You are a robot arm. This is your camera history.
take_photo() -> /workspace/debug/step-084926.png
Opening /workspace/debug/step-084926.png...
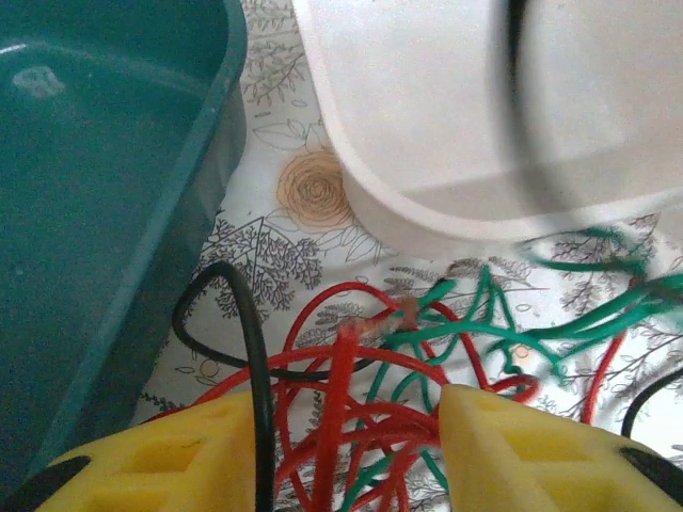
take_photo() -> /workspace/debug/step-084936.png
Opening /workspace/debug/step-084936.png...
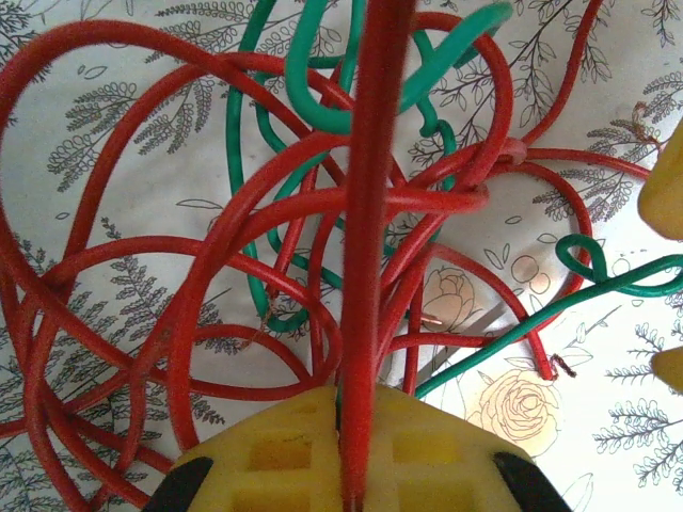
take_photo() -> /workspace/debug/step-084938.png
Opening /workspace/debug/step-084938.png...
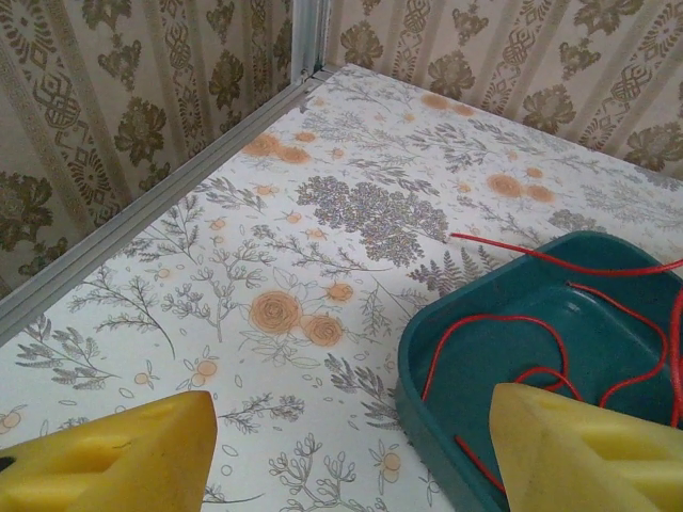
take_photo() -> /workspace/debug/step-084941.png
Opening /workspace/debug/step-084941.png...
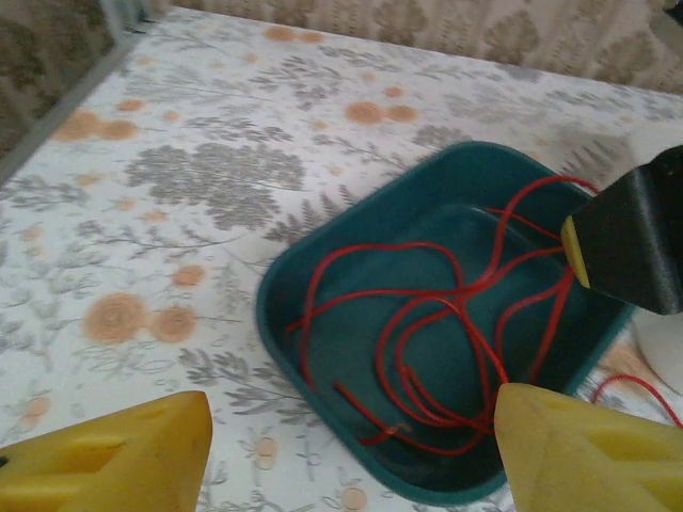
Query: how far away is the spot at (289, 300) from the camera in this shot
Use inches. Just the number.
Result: 10.4
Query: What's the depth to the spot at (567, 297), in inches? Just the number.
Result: 12.2
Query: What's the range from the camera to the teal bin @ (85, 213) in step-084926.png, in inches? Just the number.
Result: 7.1
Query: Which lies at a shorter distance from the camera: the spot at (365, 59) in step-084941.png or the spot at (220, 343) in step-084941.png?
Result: spot at (220, 343) in step-084941.png
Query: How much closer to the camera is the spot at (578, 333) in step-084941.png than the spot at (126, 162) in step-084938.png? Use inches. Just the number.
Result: 5.5
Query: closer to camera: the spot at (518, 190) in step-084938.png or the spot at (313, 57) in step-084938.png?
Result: spot at (518, 190) in step-084938.png
